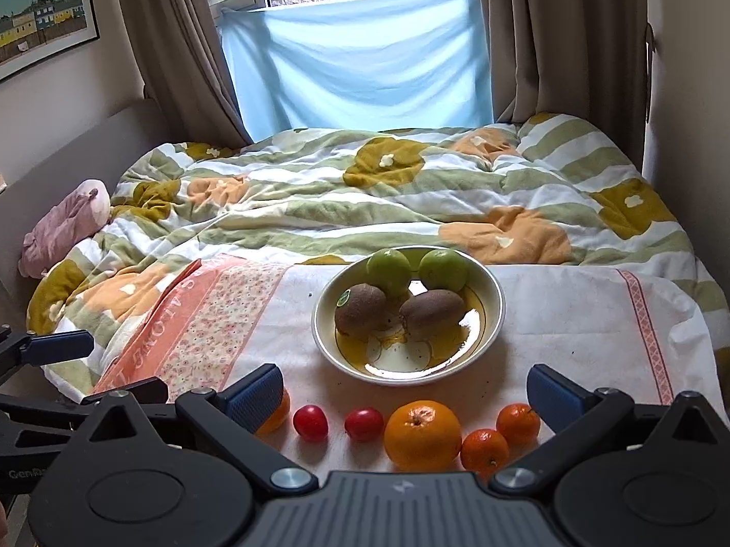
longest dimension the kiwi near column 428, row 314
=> 6.5 cm
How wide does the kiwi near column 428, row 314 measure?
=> 4.3 cm
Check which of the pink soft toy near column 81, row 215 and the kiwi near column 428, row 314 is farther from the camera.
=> The pink soft toy
